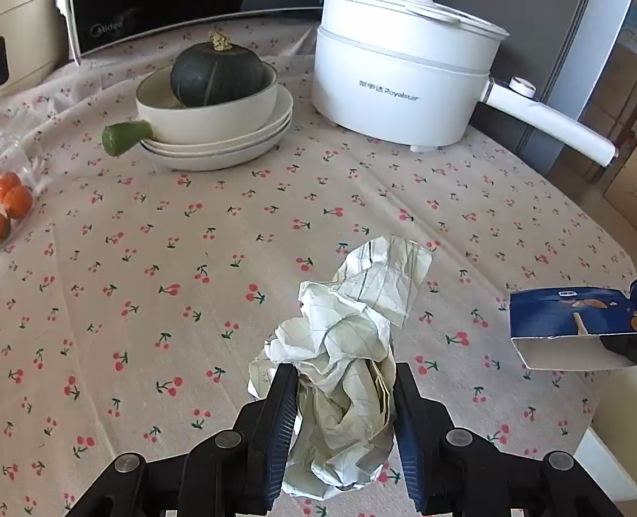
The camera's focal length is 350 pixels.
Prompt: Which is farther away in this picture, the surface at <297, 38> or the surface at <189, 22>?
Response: surface at <297, 38>

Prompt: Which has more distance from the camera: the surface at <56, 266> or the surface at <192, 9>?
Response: surface at <192, 9>

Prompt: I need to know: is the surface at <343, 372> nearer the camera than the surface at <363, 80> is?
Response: yep

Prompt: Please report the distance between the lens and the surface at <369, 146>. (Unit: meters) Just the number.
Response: 0.386

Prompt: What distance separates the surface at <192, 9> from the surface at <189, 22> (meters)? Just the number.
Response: 0.018

